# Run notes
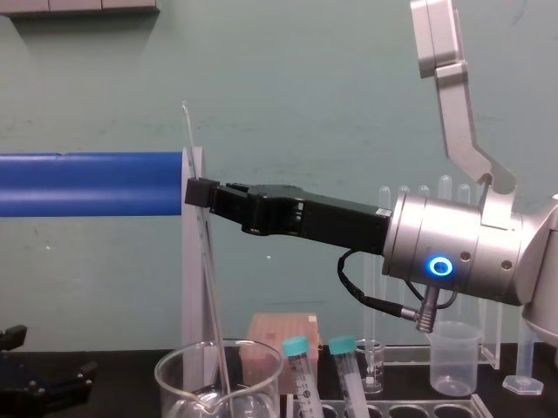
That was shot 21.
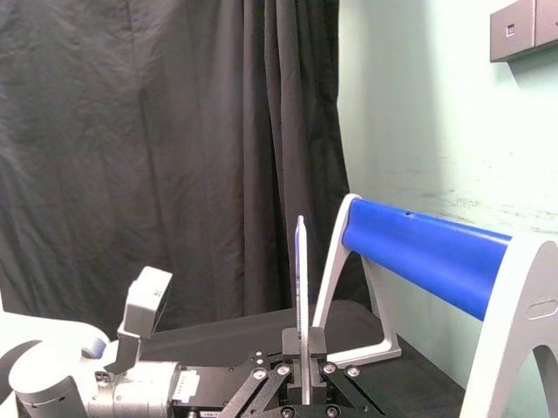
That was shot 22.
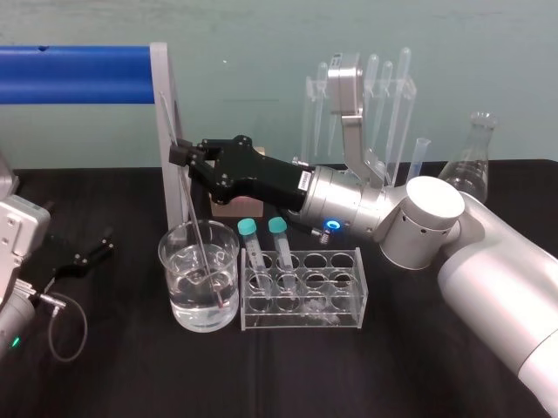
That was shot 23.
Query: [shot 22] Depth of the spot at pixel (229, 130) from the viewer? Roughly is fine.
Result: 1104 mm
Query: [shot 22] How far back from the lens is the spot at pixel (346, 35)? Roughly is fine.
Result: 1209 mm
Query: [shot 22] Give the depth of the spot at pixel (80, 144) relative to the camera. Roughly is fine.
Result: 1193 mm
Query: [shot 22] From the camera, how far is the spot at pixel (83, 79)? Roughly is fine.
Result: 1155 mm
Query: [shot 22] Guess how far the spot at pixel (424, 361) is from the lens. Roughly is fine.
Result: 537 mm
